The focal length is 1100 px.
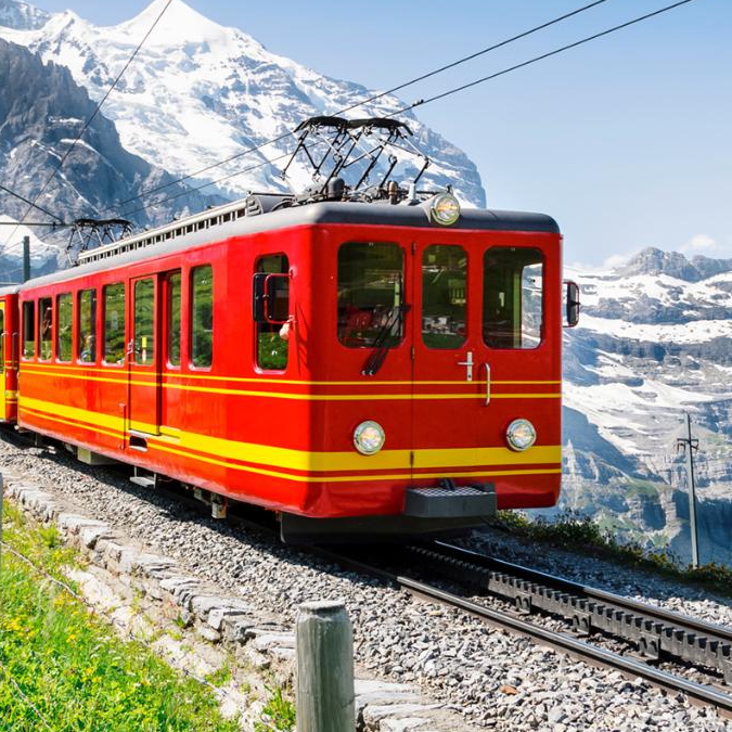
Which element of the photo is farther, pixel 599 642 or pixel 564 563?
pixel 564 563

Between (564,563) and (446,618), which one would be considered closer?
(446,618)

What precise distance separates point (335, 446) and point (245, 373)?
137cm

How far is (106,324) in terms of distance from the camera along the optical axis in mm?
14353

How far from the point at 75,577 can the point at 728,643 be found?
18.4ft

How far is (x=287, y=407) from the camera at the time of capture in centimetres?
943

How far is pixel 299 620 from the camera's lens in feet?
9.30

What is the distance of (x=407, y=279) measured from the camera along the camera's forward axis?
31.6ft

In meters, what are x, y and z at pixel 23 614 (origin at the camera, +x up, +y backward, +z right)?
(-1.64, -7.38, -2.27)

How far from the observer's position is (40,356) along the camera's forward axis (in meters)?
18.1

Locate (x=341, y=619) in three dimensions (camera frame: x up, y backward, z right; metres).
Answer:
(-0.64, -2.82, -0.06)

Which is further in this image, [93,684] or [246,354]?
[246,354]

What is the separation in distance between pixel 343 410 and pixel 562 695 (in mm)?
3667

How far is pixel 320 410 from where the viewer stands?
9.19 m

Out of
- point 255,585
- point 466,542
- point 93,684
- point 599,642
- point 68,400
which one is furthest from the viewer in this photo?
point 68,400

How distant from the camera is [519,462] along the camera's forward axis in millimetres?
10000

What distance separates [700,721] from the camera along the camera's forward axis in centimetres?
581

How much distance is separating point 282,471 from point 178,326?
294 centimetres

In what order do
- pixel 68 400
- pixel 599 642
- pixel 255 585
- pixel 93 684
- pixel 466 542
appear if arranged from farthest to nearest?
1. pixel 68 400
2. pixel 466 542
3. pixel 255 585
4. pixel 599 642
5. pixel 93 684

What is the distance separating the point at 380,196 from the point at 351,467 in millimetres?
2690

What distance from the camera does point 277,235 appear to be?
9.61m

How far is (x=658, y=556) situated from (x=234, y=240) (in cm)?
510

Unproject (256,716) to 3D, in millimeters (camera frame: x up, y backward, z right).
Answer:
(-1921, -6147, -601)
